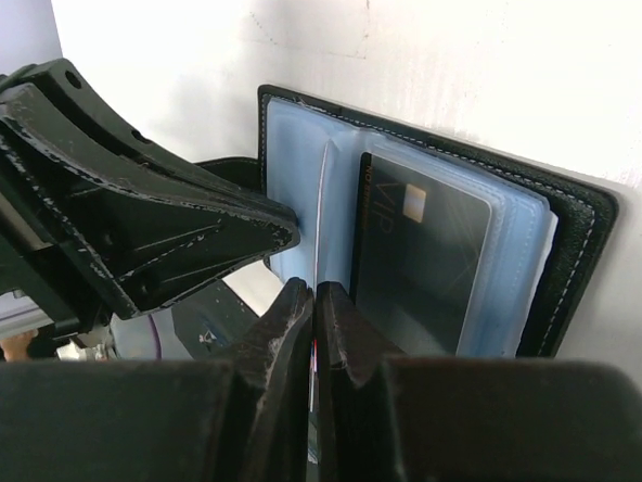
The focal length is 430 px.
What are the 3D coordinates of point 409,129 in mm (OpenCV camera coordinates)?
(31, -38, 146)

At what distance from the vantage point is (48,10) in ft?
1.89

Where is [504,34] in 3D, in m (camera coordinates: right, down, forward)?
(0.050, -0.056, 0.114)

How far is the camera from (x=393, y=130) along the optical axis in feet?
0.50

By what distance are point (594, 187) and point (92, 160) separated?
16.2 cm

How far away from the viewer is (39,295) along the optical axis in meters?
0.17

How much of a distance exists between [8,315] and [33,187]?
0.61 m

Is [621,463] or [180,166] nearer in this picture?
[621,463]

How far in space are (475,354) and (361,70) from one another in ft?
0.36

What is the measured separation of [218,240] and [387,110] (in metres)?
0.10

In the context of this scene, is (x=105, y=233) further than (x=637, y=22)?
Yes

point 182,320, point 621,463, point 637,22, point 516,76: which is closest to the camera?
point 621,463

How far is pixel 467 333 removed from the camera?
0.468 feet

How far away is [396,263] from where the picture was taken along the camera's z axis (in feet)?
0.53

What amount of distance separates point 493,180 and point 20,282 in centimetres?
17.4

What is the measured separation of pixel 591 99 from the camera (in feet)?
0.33

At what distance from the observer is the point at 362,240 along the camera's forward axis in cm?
17.6

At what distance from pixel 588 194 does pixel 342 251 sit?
0.320 ft

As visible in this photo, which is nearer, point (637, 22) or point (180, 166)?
point (637, 22)

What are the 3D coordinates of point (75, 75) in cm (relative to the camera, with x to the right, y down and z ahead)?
(-10.2, -6.8, 17.3)

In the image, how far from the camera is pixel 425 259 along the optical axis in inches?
5.90

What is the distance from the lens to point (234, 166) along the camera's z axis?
0.23 metres

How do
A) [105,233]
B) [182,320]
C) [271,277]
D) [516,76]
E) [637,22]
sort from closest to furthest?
[637,22]
[516,76]
[105,233]
[271,277]
[182,320]
